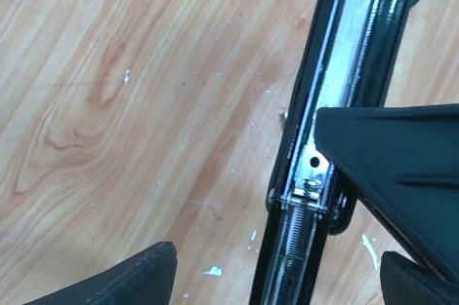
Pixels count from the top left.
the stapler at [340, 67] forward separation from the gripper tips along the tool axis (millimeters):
48
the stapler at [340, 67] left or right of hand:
right
